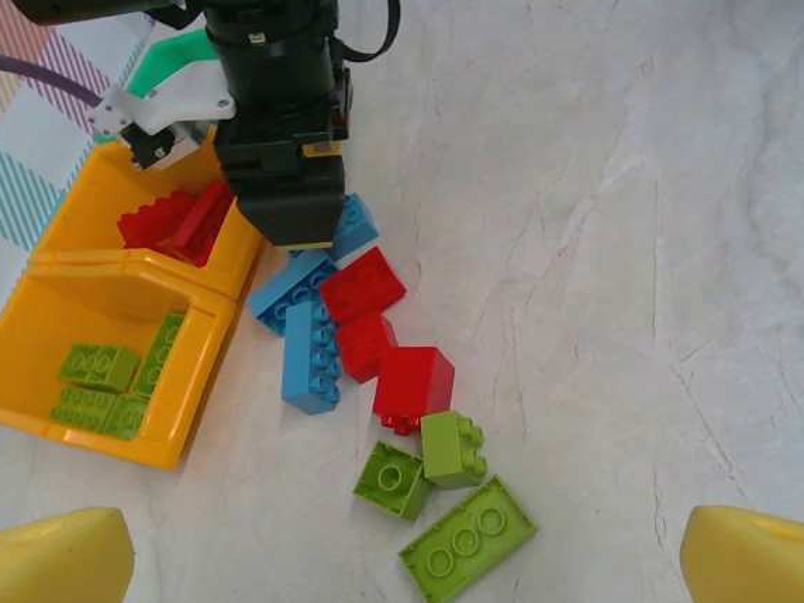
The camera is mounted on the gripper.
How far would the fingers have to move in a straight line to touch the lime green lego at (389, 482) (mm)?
Looks like 202 mm.
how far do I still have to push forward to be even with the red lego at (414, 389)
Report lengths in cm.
Close to 17.9 cm.
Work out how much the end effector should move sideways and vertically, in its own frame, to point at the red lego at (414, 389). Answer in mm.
The gripper should go 7 mm right and 84 mm down.
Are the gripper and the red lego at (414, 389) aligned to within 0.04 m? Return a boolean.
false
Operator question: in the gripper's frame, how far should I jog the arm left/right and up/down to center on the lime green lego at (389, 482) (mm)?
You'd move 7 mm left and 127 mm down.
